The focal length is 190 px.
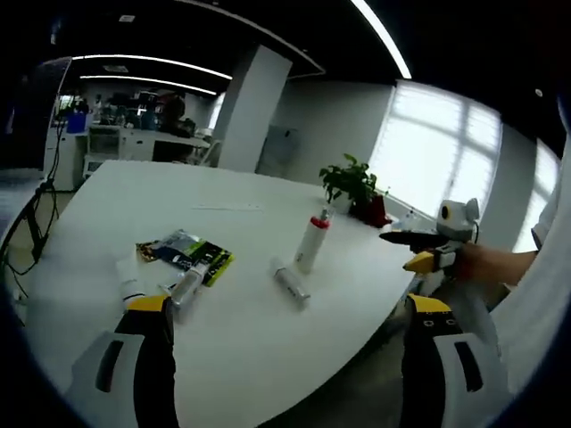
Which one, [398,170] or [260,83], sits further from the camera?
[260,83]

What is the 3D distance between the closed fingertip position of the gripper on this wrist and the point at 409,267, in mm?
188

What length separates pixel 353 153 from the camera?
2.649 m

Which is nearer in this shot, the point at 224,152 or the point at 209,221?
the point at 209,221

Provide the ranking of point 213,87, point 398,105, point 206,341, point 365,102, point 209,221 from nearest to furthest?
1. point 206,341
2. point 209,221
3. point 398,105
4. point 365,102
5. point 213,87

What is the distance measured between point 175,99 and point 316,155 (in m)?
3.242

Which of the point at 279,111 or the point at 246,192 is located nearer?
the point at 246,192

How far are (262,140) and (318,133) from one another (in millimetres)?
988

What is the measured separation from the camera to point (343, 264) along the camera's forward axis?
21.23 inches

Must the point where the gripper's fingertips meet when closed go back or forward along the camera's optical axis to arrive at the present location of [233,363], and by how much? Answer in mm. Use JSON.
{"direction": "forward", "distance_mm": 60}

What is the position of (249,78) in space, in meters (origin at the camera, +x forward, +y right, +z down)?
(2.342, -0.620, -2.090)

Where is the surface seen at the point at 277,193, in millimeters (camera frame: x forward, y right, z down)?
(1036, -68, -108)

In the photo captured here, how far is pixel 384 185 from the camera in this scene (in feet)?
7.787

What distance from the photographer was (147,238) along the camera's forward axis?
33.6cm

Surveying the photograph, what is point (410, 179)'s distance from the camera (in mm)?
2100

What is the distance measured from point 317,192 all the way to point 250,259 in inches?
44.77

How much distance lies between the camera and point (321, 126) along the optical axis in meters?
3.034

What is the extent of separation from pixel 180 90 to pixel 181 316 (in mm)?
6479

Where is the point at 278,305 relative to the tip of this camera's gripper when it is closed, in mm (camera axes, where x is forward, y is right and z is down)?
(194, -17, 118)

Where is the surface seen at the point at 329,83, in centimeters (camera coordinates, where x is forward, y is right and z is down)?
(287.6, 75.6, -244.3)

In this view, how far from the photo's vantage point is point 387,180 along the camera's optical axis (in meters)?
2.342

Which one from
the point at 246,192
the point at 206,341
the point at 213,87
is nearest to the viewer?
the point at 206,341

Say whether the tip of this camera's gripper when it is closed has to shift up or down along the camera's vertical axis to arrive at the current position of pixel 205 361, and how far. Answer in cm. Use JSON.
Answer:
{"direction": "down", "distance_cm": 14.1}

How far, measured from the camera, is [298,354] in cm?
22.8

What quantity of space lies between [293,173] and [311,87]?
6.009ft

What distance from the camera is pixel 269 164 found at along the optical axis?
3.815m

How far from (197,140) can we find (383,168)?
278.6 cm
